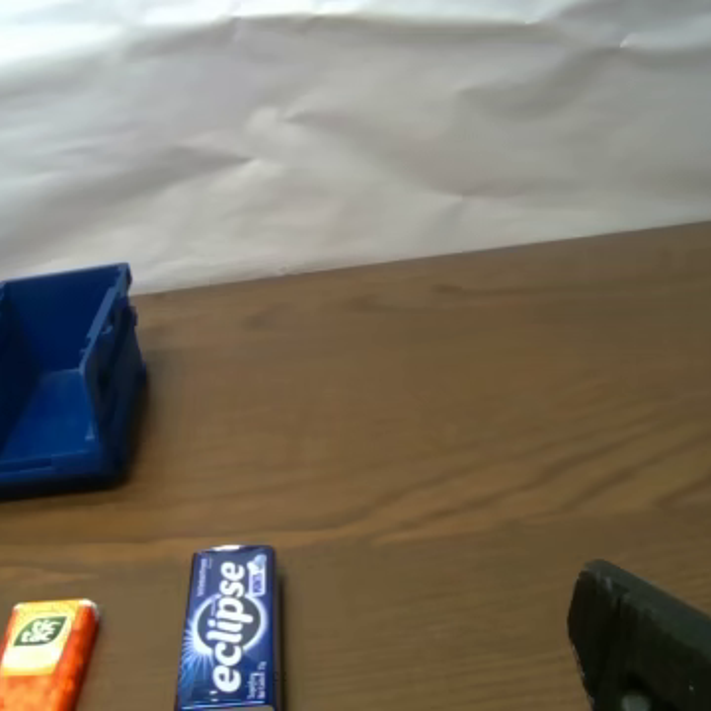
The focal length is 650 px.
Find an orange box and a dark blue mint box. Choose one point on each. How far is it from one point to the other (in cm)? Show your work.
Orange box: pixel (32, 682), depth ≈ 26.3 cm
Dark blue mint box: pixel (230, 650), depth ≈ 25.7 cm
Offset in the image plane ≈ 8.3 cm
Depth offset = 26.3 − 25.7 = 0.6 cm
Distance = √(offset in the image plane² + depth offset²) = √(8.3² + 0.6²) = 8.3 cm
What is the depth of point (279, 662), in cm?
25.8
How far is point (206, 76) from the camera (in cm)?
52.9
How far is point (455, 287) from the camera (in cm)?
56.1
